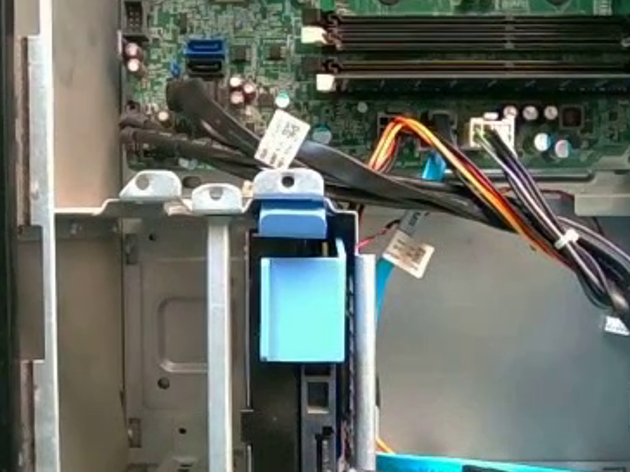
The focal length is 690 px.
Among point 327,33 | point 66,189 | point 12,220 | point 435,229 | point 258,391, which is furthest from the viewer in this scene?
point 435,229

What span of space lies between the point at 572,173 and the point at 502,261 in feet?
0.170

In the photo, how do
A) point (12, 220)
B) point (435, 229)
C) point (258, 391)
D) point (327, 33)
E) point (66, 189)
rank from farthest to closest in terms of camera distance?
point (435, 229) → point (327, 33) → point (66, 189) → point (258, 391) → point (12, 220)

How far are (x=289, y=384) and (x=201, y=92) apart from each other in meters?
0.125

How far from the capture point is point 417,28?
0.996 feet

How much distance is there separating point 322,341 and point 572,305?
0.666 ft

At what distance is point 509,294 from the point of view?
0.333 metres

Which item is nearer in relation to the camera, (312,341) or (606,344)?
(312,341)

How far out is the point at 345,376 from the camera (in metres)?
0.181

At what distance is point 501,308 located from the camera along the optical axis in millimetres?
333

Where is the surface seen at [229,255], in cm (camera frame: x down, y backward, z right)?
(0.5, -17.5, -2.2)

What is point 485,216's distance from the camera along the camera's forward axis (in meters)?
0.262

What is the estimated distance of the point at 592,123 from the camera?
12.34 inches

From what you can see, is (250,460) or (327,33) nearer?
(250,460)

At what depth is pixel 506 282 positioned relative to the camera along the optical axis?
1.093 feet

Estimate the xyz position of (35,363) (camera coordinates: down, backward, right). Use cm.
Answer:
(3.0, -15.9, -6.6)

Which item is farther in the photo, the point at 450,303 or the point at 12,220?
the point at 450,303

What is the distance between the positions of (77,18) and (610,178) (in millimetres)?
244

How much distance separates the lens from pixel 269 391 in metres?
0.175

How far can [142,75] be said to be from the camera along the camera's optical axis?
0.306 m

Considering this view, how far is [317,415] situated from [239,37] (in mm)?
193

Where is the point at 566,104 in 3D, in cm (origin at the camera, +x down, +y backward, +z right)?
(-5.9, -31.1, 11.3)

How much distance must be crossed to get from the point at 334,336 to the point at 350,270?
0.019m
